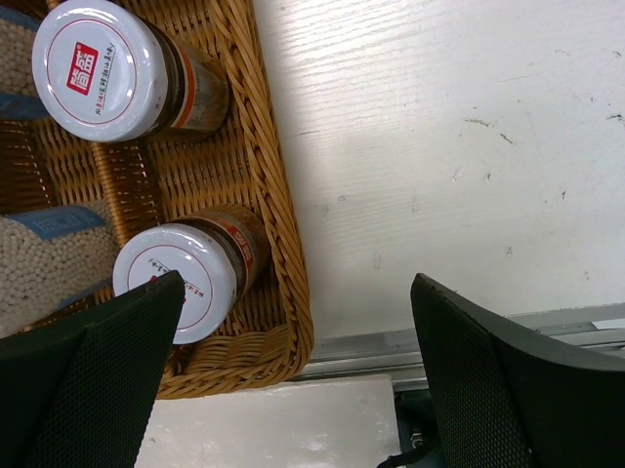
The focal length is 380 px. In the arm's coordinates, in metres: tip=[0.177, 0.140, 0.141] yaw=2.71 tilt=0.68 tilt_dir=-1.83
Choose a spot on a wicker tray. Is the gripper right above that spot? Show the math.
Wicker tray: pixel (150, 182)
Going straight down, the gripper lands at: (329, 223)
Gap right in the picture: about -0.127 m
Gap up in the picture: about 0.029 m
Picture right, in the arm's axes = (cos(yaw), sin(yaw)) = (cos(2.71), sin(2.71)) = (-0.908, 0.418)
Picture up, in the arm's axes = (-sin(yaw), cos(yaw)) = (-0.418, -0.908)
Move = gap right * picture right + gap up * picture up = -0.127 * (-0.908, 0.418) + 0.029 * (-0.418, -0.908) = (0.103, -0.079) m
Goal = tip + move = (0.177, 0.140) + (0.103, -0.079) = (0.280, 0.061) m
Length of the move = sqrt(0.103^2 + (-0.079)^2) = 0.130 m
Lined up (within 0.02 m)? 0.130 >= 0.02, so no
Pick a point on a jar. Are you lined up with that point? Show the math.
Jar: pixel (115, 80)
Going straight down, the gripper lands at: (329, 223)
Gap right in the picture: about -0.087 m
Gap up in the picture: about 0.081 m
Picture right, in the arm's axes = (cos(yaw), sin(yaw)) = (cos(2.71), sin(2.71)) = (-0.908, 0.418)
Picture up, in the arm's axes = (-sin(yaw), cos(yaw)) = (-0.418, -0.908)
Move = gap right * picture right + gap up * picture up = -0.087 * (-0.908, 0.418) + 0.081 * (-0.418, -0.908) = (0.045, -0.110) m
Goal = tip + move = (0.177, 0.140) + (0.045, -0.110) = (0.222, 0.030) m
Length of the move = sqrt(0.045^2 + (-0.110)^2) = 0.119 m
Lined up (within 0.02 m)? 0.119 >= 0.02, so no
